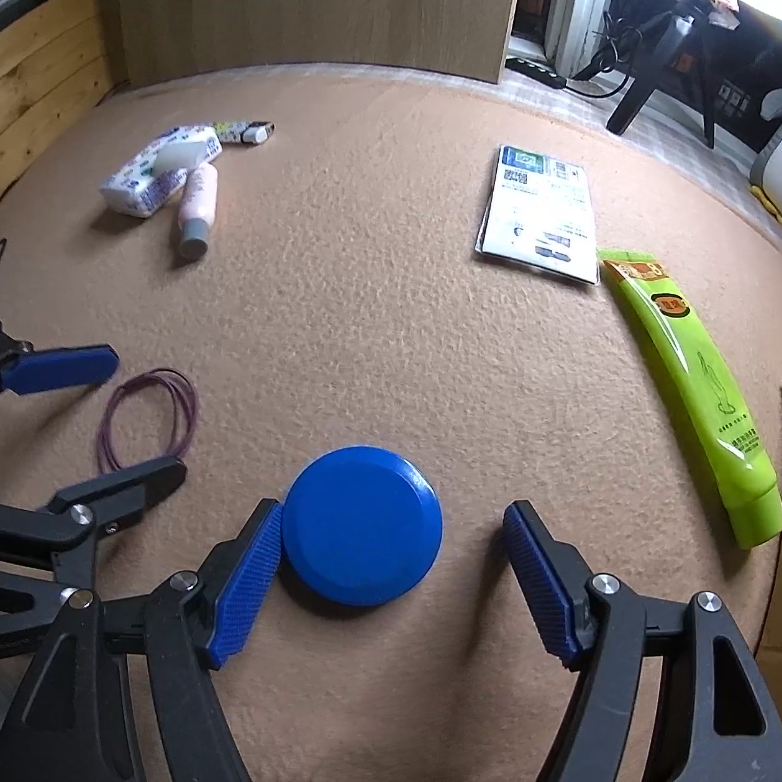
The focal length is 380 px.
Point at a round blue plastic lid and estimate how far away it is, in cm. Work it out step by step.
Location: (361, 525)
Edges: (309, 464), (412, 587)
Size in the image = sqrt((412 - 309)**2 + (587 - 464)**2) = 160 px
Actual size ~ 4.8 cm
Depth = focal length * actual size / size in the image = 380 * 4.8 / 160 = 11.4 cm
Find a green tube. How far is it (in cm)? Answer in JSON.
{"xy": [717, 410], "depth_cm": 11.9}
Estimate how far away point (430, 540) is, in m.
0.105
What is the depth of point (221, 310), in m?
0.156
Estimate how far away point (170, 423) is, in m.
0.137
